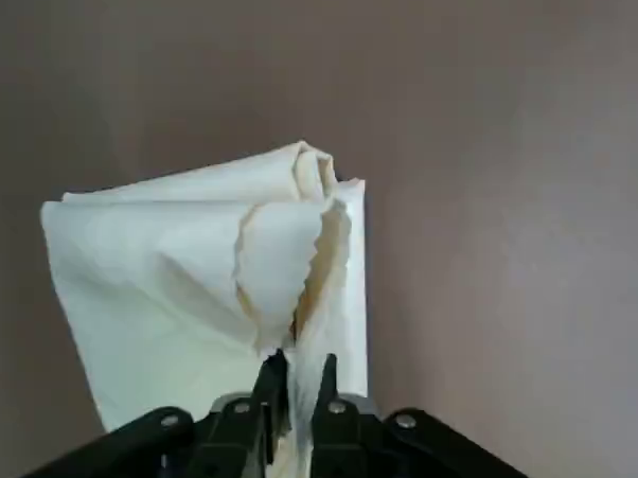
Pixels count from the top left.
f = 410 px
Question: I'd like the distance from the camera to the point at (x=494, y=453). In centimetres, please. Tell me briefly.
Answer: The point at (x=494, y=453) is at a depth of 30.8 centimetres.

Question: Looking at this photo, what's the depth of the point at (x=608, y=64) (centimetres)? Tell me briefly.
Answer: The depth of the point at (x=608, y=64) is 26.5 centimetres.

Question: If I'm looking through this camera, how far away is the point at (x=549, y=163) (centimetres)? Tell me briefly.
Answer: The point at (x=549, y=163) lies at roughly 27.2 centimetres from the camera.

